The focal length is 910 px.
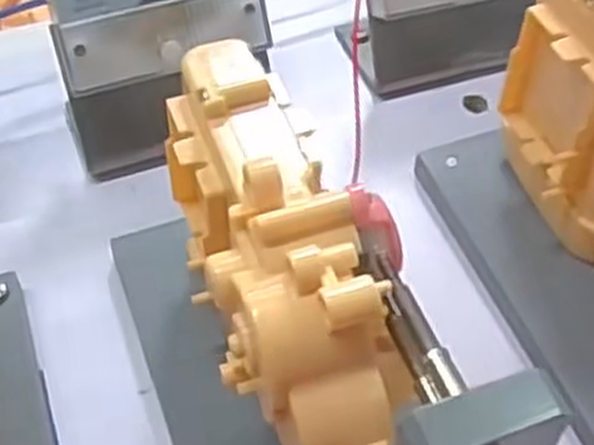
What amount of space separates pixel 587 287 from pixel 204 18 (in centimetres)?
13.6

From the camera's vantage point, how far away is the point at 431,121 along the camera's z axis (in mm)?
310

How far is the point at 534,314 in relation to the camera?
0.822ft

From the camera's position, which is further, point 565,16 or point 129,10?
point 129,10

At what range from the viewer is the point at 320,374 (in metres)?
0.17

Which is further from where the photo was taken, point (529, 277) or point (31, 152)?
point (31, 152)

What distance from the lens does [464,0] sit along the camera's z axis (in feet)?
0.97

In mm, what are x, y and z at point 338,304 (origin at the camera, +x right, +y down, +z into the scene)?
(8, 15, 168)

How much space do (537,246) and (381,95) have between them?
82 millimetres

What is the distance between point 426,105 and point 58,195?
0.13 m

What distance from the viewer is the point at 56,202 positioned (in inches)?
11.24

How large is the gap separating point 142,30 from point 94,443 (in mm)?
121

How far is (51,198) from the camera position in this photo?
0.29 metres

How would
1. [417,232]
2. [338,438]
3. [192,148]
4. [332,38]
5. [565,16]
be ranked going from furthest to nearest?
[332,38] → [417,232] → [565,16] → [192,148] → [338,438]

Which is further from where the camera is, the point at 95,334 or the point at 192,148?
the point at 95,334

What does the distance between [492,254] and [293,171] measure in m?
0.09

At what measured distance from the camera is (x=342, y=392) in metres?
0.18

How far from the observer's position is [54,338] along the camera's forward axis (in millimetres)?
255

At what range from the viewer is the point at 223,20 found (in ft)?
0.90

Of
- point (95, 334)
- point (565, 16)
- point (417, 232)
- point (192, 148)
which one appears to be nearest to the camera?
point (192, 148)

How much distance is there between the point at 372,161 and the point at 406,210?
0.02 m

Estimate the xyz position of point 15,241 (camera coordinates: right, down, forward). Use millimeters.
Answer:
(-86, 6, 275)

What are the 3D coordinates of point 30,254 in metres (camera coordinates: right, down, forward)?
(-0.081, 0.010, 0.272)
